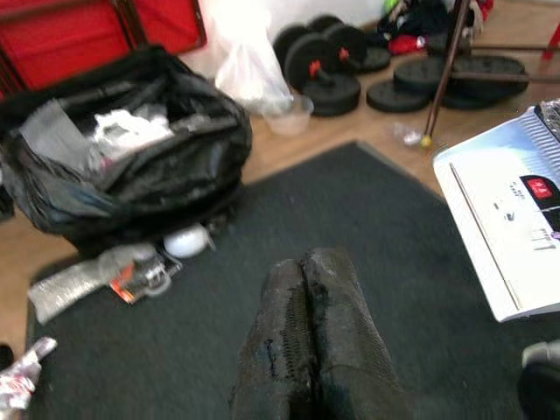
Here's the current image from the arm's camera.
Give the depth of the mat @ (x=219, y=349) relative to the camera. [cm] Answer: 62.8 cm, roughly.
Give me the range from the camera to point (x=101, y=254). [cm] Answer: Looks like 80.6 cm.
Estimate the real-world distance between the mat @ (x=219, y=349) and the bag @ (x=132, y=166). [cm] Answer: My estimate is 39.3 cm.
